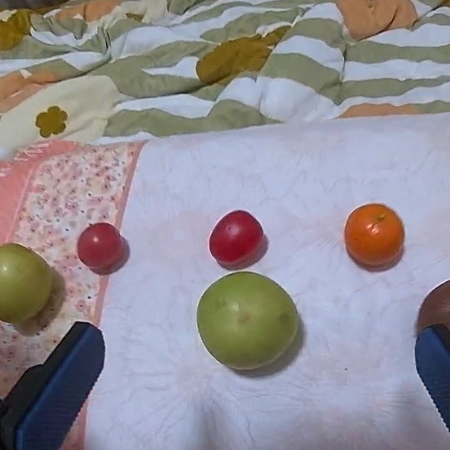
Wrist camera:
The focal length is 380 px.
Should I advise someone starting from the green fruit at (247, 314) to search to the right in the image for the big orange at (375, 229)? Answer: Yes
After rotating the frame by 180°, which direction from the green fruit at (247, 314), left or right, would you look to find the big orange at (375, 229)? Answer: Left
